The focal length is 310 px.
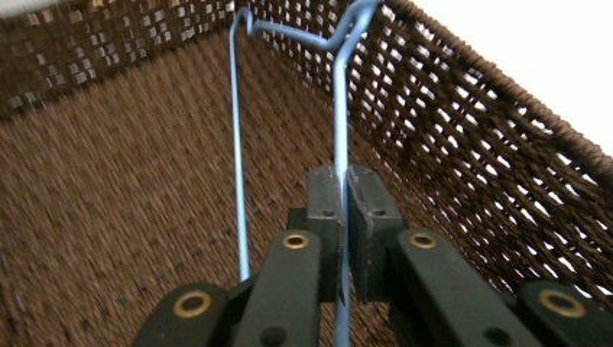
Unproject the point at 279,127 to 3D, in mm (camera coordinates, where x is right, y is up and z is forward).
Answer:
(-21, 37, 257)

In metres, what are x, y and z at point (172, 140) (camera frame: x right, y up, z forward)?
(-0.104, 0.025, 0.246)

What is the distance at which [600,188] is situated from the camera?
0.453 feet

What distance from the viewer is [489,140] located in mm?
171

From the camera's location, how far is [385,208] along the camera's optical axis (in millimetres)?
80

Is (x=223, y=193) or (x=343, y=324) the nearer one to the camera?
(x=343, y=324)

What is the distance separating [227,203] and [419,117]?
14.4cm

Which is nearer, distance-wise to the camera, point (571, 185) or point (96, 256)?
point (571, 185)

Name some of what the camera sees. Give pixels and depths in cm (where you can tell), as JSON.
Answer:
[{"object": "basket", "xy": [463, 123], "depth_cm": 17.9}, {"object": "blue wire hanger", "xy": [340, 109]}]

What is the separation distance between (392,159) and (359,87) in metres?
0.060

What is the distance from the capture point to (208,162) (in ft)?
0.786

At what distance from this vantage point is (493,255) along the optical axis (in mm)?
203

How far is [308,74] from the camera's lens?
26.9cm

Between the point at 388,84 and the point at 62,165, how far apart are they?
243 millimetres

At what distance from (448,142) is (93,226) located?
24.1 cm

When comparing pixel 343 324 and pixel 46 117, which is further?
pixel 46 117

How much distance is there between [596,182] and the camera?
0.454ft

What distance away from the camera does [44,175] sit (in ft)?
0.746
